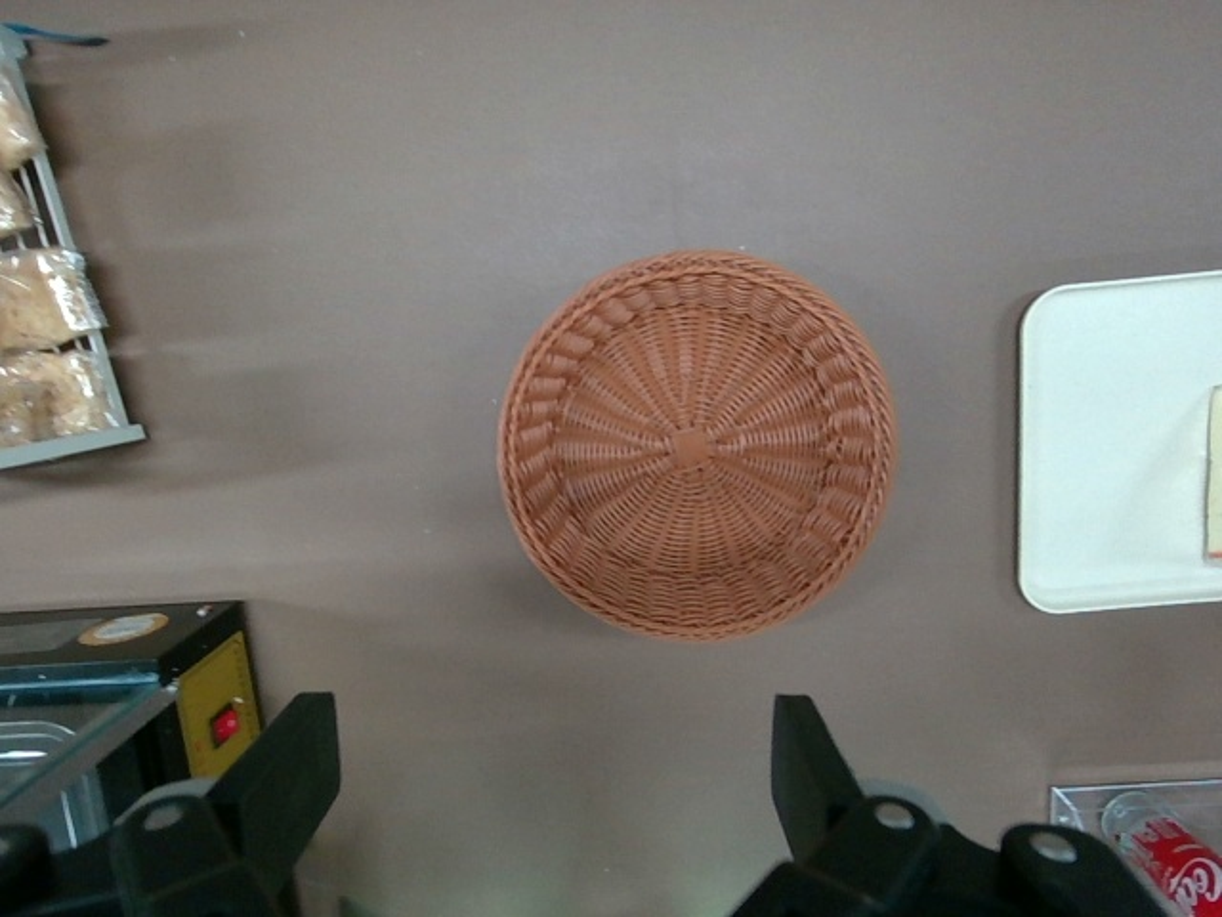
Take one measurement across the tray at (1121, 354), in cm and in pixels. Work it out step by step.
True size ≈ 26.6 cm
Edges: (1119, 281), (1119, 608)
Size in pixels = 608 - 281 = 327 px
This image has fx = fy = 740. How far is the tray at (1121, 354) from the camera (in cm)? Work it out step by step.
Distance = focal length × true size / size in pixels = 740 × 26.6 / 327 = 60.2 cm
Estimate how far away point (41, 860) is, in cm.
10.0
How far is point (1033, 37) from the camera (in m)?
0.535
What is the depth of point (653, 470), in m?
0.595
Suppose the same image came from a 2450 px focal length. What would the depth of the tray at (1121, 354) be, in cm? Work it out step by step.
Distance = focal length × true size / size in pixels = 2450 × 26.6 / 327 = 199.3 cm
